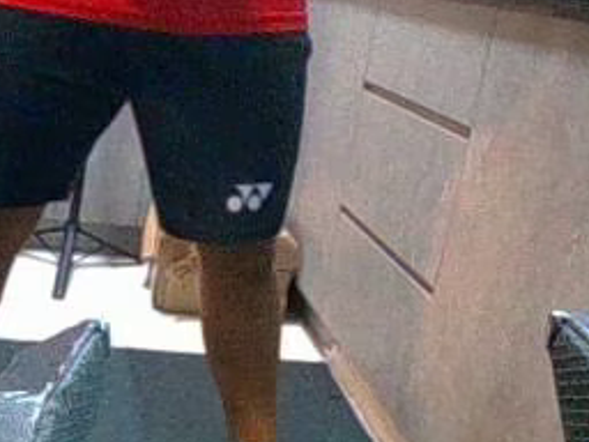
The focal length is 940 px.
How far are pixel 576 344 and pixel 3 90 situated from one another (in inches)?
38.40

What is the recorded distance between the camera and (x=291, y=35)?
107.2 centimetres

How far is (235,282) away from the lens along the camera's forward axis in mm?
1202

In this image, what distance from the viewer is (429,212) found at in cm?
150.2

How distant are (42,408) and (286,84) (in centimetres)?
101.4

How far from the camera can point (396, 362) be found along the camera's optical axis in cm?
156.1

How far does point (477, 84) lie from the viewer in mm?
1397

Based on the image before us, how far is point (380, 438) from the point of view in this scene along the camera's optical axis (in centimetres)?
159.6

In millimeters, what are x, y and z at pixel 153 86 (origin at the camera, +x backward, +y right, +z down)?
(-1044, -160, -151)

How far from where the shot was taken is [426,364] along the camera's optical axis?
1463 millimetres

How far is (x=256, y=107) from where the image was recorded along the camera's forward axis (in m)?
1.065

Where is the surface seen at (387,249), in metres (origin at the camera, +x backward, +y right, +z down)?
(-1.631, 0.156, 0.050)

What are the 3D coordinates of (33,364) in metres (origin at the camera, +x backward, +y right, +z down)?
(-0.094, -0.027, 0.015)

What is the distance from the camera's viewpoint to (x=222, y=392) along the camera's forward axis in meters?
1.293
